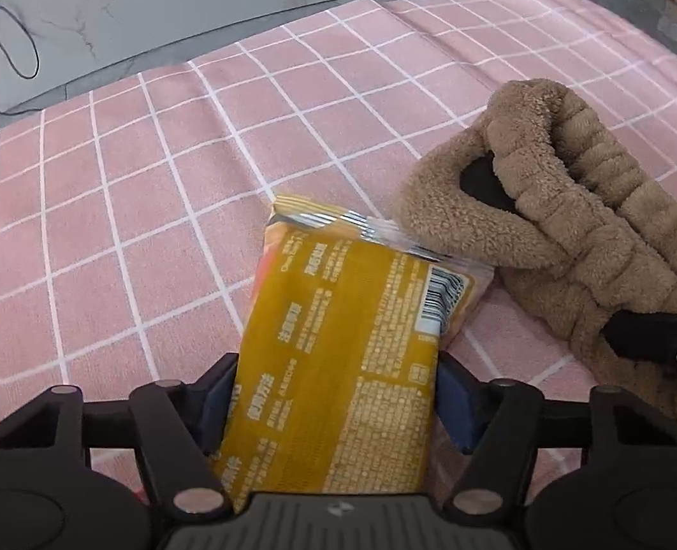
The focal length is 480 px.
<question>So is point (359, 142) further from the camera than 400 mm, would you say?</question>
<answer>No</answer>
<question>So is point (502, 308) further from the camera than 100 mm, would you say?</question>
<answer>Yes</answer>
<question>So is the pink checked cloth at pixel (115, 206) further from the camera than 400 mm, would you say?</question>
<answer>No</answer>
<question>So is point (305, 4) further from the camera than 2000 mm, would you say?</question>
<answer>No</answer>
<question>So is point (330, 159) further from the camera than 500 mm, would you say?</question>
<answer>No</answer>
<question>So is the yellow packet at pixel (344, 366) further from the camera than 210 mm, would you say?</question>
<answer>No</answer>
